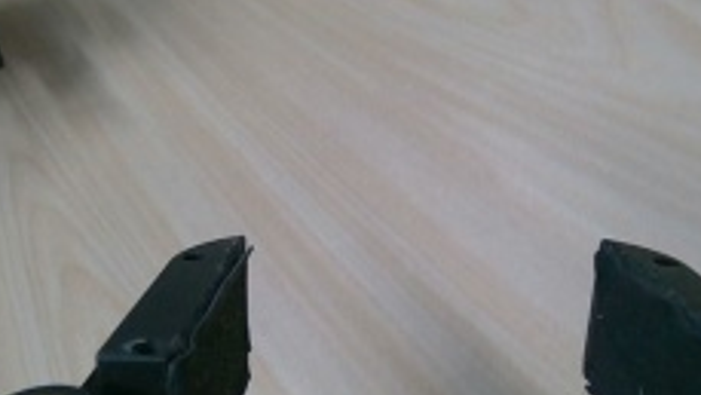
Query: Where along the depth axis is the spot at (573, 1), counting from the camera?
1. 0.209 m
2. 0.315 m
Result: 1. 0.209 m
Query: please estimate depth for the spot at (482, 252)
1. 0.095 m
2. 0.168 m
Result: 2. 0.168 m
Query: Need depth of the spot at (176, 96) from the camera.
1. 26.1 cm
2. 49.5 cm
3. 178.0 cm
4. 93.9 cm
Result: 1. 26.1 cm
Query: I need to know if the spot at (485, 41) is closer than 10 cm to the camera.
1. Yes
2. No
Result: 2. No
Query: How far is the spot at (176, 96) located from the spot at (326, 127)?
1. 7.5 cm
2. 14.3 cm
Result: 1. 7.5 cm
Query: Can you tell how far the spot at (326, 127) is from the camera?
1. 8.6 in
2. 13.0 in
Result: 1. 8.6 in
